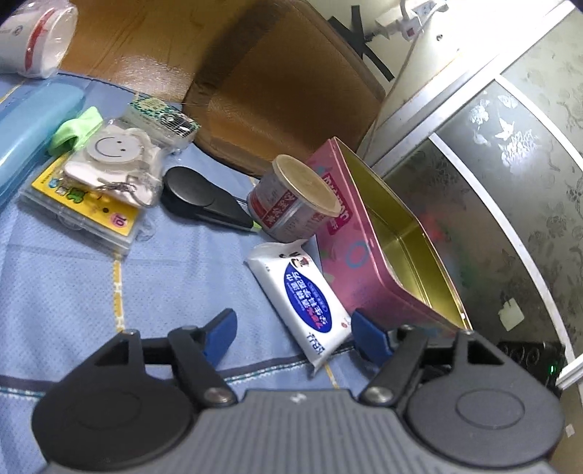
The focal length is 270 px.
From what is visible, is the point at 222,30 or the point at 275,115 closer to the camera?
the point at 222,30

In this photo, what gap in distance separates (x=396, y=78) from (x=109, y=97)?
0.546 metres

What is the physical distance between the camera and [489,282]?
0.457m

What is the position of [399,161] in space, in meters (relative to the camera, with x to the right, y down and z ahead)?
(0.265, -0.191, 0.621)

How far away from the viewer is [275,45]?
324 mm

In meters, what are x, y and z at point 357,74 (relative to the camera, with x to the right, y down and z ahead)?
(0.115, -0.293, 0.414)

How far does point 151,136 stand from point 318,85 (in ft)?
0.977

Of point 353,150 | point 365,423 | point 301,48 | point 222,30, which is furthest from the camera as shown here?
point 353,150

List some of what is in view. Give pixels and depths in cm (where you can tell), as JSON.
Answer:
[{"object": "blue case", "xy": [32, 123]}, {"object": "small can", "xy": [291, 198], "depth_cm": 23.2}, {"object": "yellow card case", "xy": [84, 204], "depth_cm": 12.3}, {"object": "blue cloth", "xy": [73, 291], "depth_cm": 10.1}, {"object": "smiley-face pouch", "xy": [112, 160], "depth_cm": 14.0}, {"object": "brown chair", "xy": [287, 80], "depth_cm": 37.5}]

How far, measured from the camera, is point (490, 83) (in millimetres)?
458

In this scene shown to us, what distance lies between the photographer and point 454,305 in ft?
1.313

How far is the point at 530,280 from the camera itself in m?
0.391

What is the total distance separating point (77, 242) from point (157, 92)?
27.3 centimetres

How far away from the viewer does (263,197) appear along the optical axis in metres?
0.247

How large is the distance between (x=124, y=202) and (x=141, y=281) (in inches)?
2.01

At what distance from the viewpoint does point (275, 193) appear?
9.38 inches

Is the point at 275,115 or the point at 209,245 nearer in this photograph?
the point at 209,245

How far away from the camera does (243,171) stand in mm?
298
